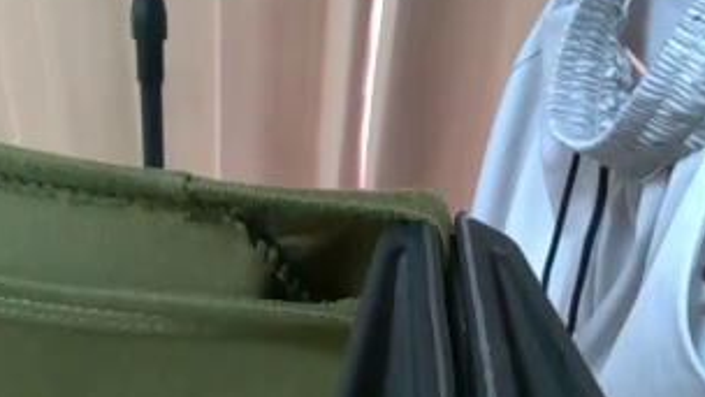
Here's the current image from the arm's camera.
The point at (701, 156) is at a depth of 31.0 cm.
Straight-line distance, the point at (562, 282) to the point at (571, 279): 2.1 cm.
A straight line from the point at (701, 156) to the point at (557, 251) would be 18.2 cm long.
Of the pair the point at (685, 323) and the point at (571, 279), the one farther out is the point at (571, 279).
